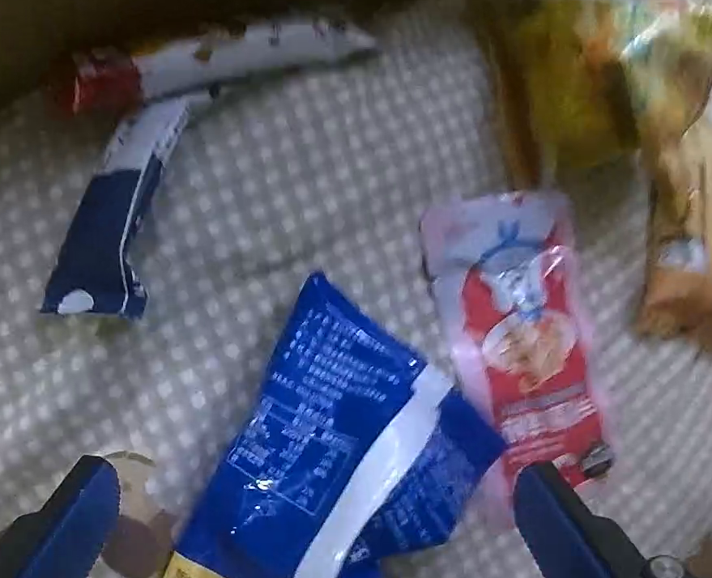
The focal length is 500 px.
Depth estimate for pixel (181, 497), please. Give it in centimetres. about 11.9cm
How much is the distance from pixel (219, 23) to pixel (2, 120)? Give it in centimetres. about 7.1cm
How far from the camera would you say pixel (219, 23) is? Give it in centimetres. about 12.1cm
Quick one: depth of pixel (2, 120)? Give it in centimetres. about 11.5cm
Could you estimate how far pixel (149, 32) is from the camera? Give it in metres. about 0.117m
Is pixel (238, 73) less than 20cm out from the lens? yes
